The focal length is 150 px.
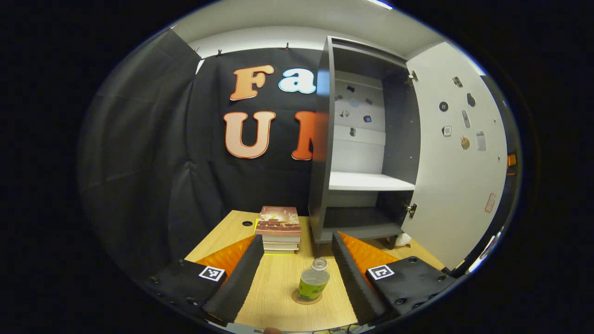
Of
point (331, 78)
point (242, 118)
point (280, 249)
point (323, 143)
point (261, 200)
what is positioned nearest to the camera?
point (331, 78)

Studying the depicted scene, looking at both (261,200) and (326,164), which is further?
(261,200)

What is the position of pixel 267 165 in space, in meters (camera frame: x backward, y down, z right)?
(-0.852, -0.027, -0.169)

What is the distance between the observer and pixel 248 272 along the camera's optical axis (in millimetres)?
86

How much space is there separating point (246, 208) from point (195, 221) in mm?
389

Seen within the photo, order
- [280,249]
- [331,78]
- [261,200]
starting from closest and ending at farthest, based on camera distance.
[331,78], [280,249], [261,200]

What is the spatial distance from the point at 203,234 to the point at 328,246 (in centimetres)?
86.6

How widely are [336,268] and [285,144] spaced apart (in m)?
0.742

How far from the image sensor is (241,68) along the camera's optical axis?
2.473 ft

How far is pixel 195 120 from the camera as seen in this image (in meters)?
0.752

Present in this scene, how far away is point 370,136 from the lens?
645 millimetres

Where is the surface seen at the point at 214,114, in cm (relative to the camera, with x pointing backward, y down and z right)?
(-81.5, -41.3, -54.5)

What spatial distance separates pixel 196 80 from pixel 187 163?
69.0cm

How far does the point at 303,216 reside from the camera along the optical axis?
0.857 m

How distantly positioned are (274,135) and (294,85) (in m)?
0.393

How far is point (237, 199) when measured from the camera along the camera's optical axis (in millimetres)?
911

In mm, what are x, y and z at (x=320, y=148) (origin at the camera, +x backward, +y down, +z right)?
(-491, -80, 83)

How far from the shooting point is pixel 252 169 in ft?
2.805

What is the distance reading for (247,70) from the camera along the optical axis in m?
0.758

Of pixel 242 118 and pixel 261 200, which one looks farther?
pixel 261 200

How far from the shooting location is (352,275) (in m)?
0.069

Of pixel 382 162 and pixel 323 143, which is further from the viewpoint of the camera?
pixel 382 162

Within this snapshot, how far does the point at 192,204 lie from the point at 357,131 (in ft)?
3.547
